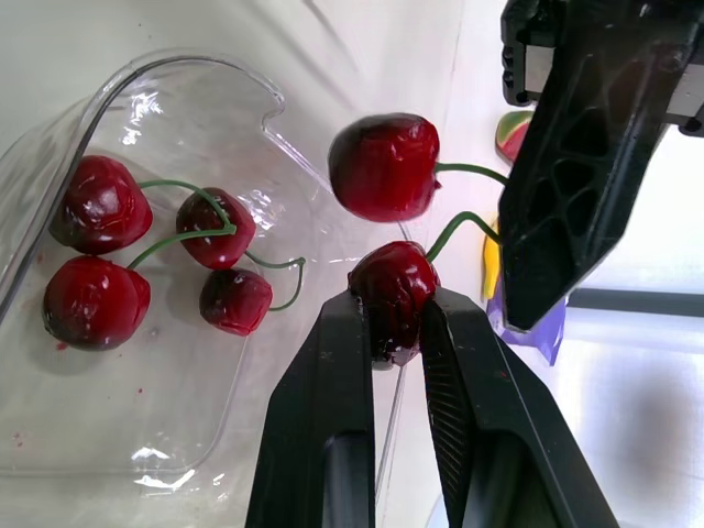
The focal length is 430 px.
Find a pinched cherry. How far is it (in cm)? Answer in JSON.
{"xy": [393, 287], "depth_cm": 9.3}
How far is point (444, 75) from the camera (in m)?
0.39
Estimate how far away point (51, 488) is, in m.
0.14
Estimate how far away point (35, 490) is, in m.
0.14
